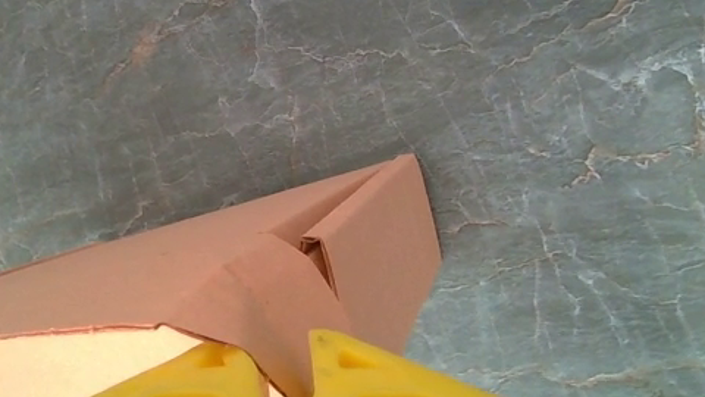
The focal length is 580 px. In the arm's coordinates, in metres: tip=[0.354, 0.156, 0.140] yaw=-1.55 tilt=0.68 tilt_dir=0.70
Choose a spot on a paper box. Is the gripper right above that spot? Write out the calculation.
Paper box: at (338, 253)
Where the gripper would land: (455, 259)
Gap right in the picture ≈ -0.009 m
Gap up in the picture ≈ 0.012 m
Picture right, in the arm's axes = (cos(yaw), sin(yaw)) = (cos(-1.55), sin(-1.55)) = (0.021, -1.000)
Picture up, in the arm's axes = (-sin(yaw), cos(yaw)) = (1.000, 0.021)
Move = gap right × picture right + gap up × picture up = -0.009 × (0.021, -1.000) + 0.012 × (1.000, 0.021) = (0.012, 0.009) m
Target = tip + move = (0.354, 0.156) + (0.012, 0.009) = (0.366, 0.165) m
Distance to move = √(0.012² + 0.009²) = 0.015 m
Lined up (within 0.02 m)? 0.015 < 0.02, so yes
